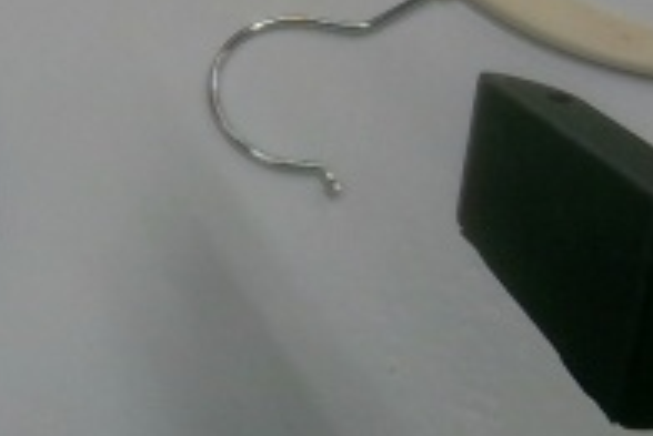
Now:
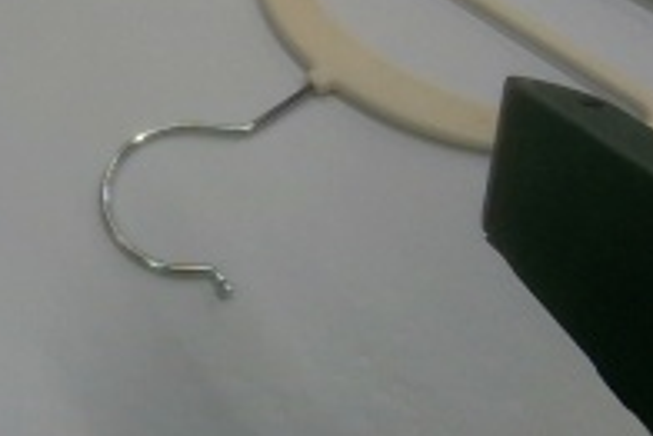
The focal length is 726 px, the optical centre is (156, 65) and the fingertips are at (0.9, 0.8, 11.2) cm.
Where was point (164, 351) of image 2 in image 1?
[268, 243]
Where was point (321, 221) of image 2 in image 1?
[438, 127]
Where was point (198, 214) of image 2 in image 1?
[308, 110]
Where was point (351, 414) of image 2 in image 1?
[458, 323]
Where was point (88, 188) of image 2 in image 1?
[194, 74]
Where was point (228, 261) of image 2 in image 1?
[339, 158]
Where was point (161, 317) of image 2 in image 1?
[264, 213]
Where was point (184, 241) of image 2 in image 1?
[293, 135]
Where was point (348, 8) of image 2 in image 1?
out of view
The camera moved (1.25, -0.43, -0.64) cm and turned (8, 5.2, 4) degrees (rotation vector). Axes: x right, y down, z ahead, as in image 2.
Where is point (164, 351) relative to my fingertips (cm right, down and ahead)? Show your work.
In image 1: (268, 243)
Lens distortion: small
Corrected for the turn = (268, 243) rotated by (-8, -5.2, -4) degrees = (221, 346)
Disparity in x = 221 - 164 = 57 px
Pixels from centre = 221 - 156 = 65 px
Depth = (focal length * move right - pixels from centre * move ahead) / disparity = (726 * 1.25 - 65 * (-0.64)) / 57 = (907.5 - (-41.6)) / 57 = 949.1 / 57 = 16.7 cm
Right of the camera = (x - centre x) * depth / focal length = (164 - 156) * 16.7 / 726 = 0.2 cm
Down from the camera = (y - centre y) * depth / focal length = (351 - 65) * 16.7 / 726 = 6.6 cm
From the fingertips = (right, down, depth) - fingertips = (0.2, 6.6, 16.7) - (0.9, 0.8, 11.2) = (-0.7, 5.8, 5.5) cm
Is that point where the fingertips would close? no
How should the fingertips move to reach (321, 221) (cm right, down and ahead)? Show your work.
In image 1: (438, 127)
Lens distortion: small
Corrected for the turn = (438, 127) rotated by (-8, -5.2, -4) degrees = (376, 210)
Disparity in x = 376 - 321 = 55 px
Pixels from centre = 376 - 156 = 220 px
Depth = (focal length * move right - pixels from centre * move ahead) / disparity = (726 * 1.25 - 220 * (-0.64)) / 55 = (907.5 - (-140.8)) / 55 = 1048.3 / 55 = 19.1 cm
Right of the camera = (x - centre x) * depth / focal length = (321 - 156) * 19.1 / 726 = 4.3 cm
Down from the camera = (y - centre y) * depth / focal length = (221 - 65) * 19.1 / 726 = 4.1 cm
From the fingertips = (right, down, depth) - fingertips = (4.3, 4.1, 19.1) - (0.9, 0.8, 11.2) = (3.4, 3.3, 7.9) cm
Is that point where the fingertips would close? no
